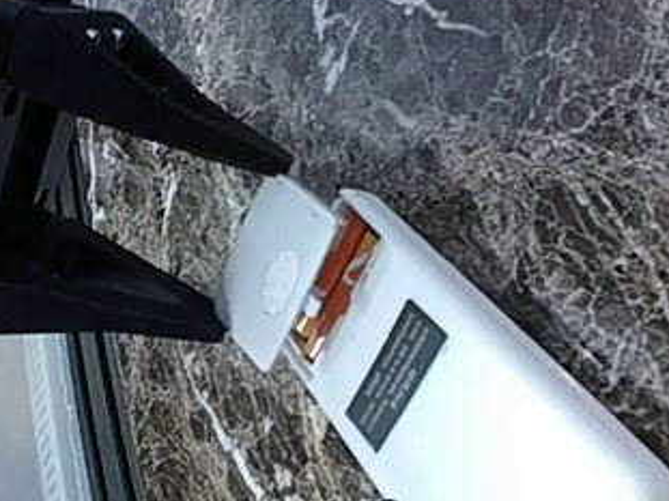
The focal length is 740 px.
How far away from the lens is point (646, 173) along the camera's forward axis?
154 mm

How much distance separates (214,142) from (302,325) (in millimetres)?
60

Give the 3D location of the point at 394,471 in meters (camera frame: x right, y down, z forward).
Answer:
(0.015, 0.055, 0.176)

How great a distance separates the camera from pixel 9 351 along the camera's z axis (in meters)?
0.514

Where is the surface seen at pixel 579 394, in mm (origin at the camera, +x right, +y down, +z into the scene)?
(51, 31, 148)

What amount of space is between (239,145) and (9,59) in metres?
0.064

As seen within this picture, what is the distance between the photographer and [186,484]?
0.288 meters

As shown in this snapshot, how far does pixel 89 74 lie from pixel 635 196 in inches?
5.29

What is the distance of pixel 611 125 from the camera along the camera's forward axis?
16.3 centimetres

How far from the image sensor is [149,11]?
1.353ft

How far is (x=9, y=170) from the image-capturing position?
0.648 ft

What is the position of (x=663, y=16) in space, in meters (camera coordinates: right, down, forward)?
(0.078, -0.052, 0.154)

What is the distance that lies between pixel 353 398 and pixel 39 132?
120 millimetres

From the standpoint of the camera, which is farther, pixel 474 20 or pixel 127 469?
pixel 127 469

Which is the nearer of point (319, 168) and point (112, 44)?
point (112, 44)

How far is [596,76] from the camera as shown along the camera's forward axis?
16.8 cm

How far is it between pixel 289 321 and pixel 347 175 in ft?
0.221

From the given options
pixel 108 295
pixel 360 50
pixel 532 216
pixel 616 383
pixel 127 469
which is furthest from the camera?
pixel 127 469

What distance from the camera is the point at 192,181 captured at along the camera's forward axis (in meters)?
0.325

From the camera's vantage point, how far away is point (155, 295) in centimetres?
21.2

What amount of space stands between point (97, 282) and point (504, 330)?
0.379ft

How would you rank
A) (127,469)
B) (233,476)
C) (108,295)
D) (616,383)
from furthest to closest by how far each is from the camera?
(127,469) → (233,476) → (108,295) → (616,383)
